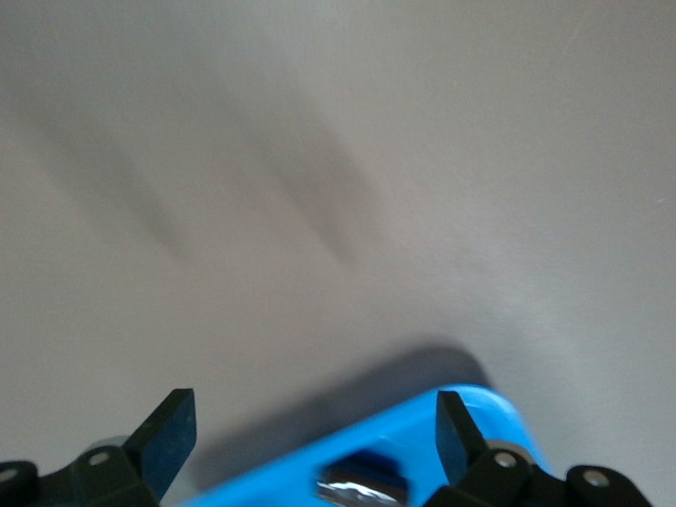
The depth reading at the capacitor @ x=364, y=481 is 263 mm.
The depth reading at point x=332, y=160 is 224 mm.
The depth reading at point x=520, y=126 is 216 mm.
